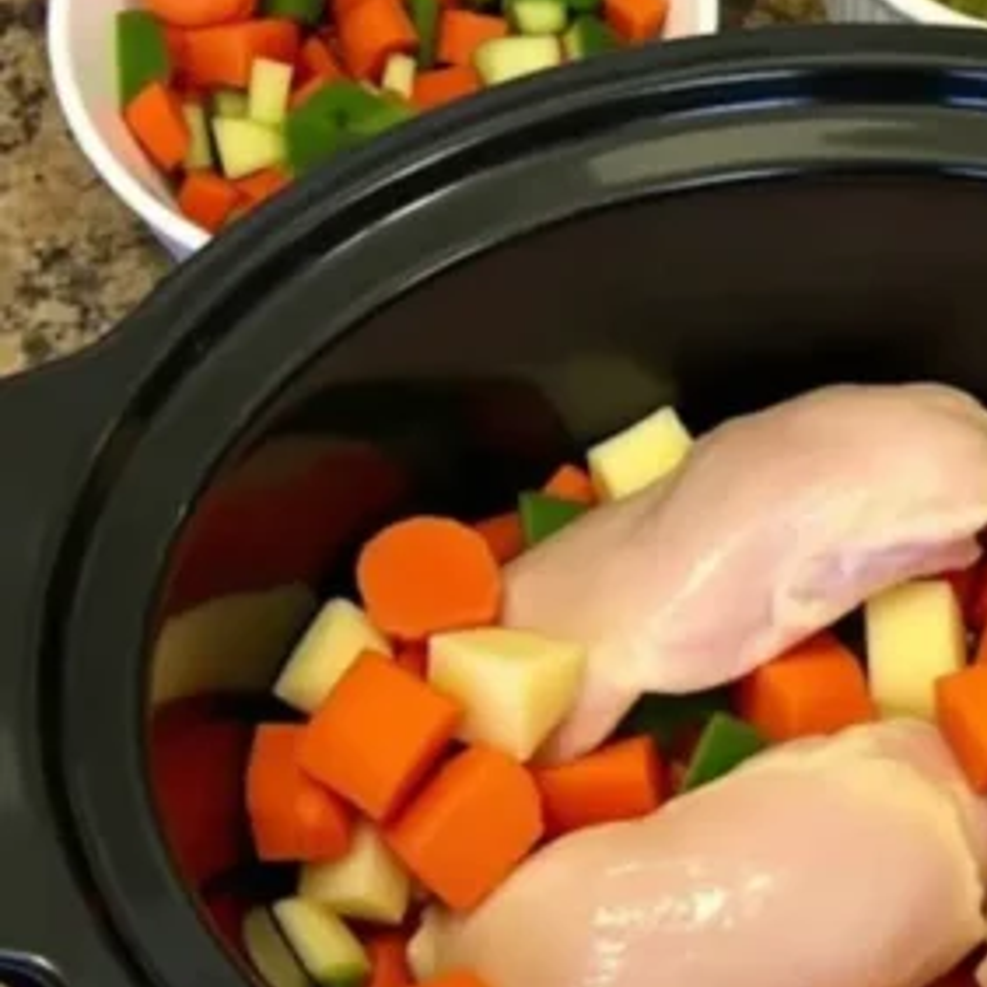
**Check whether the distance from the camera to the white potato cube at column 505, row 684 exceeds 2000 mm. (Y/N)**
N.

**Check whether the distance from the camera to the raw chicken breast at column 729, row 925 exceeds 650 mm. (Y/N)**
Y.

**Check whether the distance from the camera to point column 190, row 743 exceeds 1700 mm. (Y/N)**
N.

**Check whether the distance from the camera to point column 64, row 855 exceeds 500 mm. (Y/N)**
Y.

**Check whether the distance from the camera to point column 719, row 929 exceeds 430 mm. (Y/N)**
Y.

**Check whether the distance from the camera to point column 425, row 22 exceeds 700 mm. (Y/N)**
Y.

